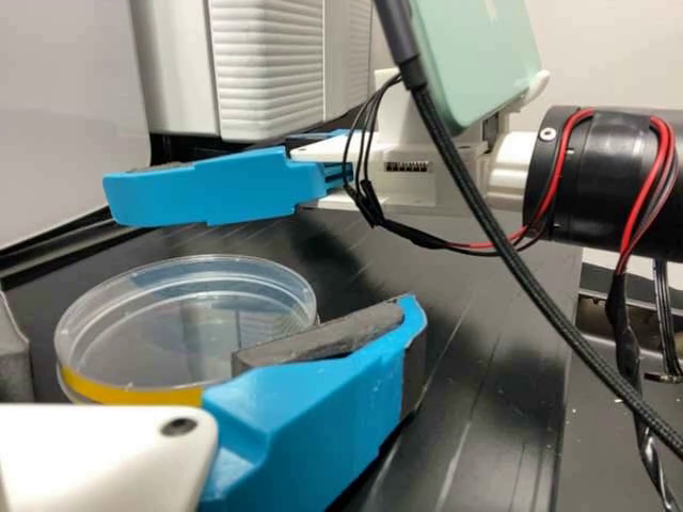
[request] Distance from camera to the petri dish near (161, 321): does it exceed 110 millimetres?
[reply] Yes.
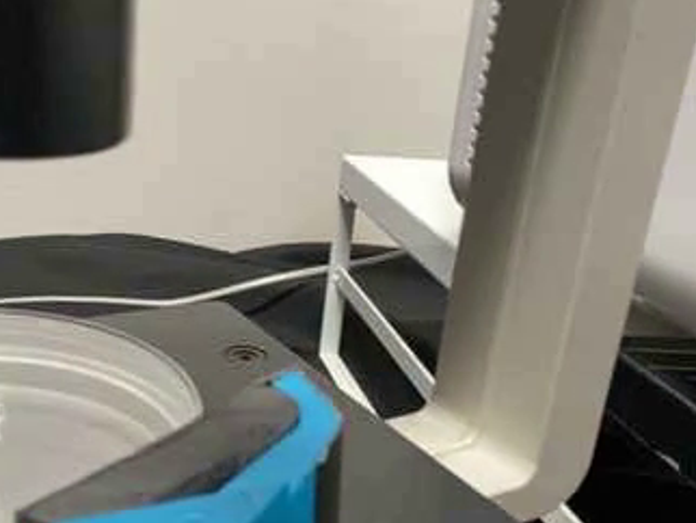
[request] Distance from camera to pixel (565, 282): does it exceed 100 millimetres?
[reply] Yes.
